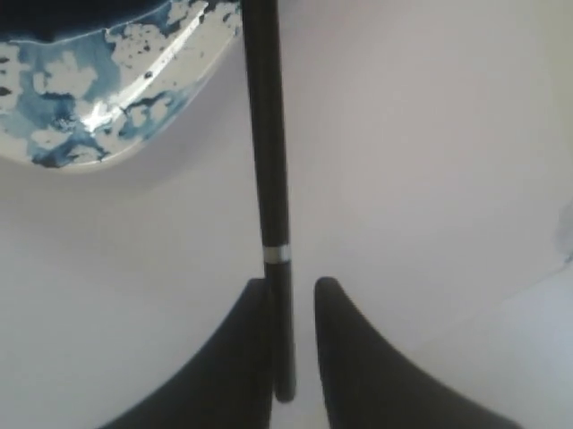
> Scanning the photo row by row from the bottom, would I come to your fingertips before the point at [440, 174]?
Yes.
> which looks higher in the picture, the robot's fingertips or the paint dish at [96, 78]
The paint dish at [96, 78] is higher in the picture.
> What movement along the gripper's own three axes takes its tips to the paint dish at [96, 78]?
It needs 6.5 centimetres to the left, 5.8 centimetres up and 5.4 centimetres forward.
